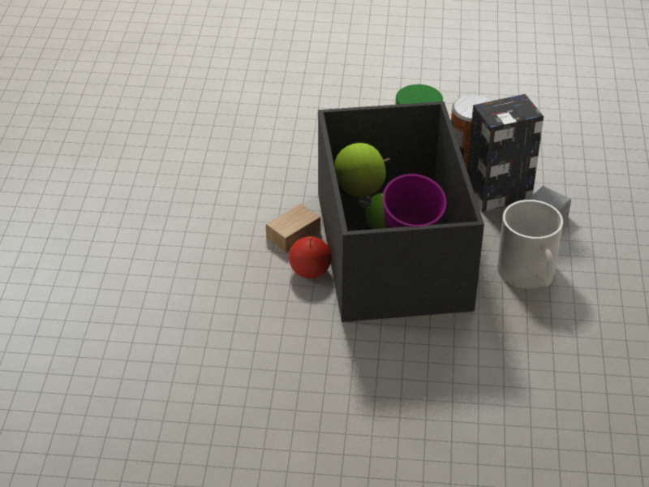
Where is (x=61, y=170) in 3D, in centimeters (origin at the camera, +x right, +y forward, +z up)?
(-44.2, 220.0, 12.2)

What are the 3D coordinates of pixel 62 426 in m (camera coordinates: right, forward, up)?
(-0.356, 1.780, -0.248)

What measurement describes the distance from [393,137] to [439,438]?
21.27 inches

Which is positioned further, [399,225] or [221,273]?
[221,273]

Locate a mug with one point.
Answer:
(528, 252)

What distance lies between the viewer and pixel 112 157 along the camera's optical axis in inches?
87.70

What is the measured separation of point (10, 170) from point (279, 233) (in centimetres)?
49.9

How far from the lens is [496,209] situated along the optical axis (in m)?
2.128

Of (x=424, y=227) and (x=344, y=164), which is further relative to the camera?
(x=344, y=164)

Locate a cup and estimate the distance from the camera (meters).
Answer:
(413,201), 1.919 meters

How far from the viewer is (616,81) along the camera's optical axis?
240.4 centimetres

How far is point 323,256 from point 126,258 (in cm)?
31.4

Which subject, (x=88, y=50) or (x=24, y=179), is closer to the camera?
(x=24, y=179)

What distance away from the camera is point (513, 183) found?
6.908ft

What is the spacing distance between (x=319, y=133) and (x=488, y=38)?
60.2 cm

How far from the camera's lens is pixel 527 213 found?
2.002 meters

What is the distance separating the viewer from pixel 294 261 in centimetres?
197.2

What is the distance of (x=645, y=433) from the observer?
1.775m

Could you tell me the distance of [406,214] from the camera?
6.360 ft
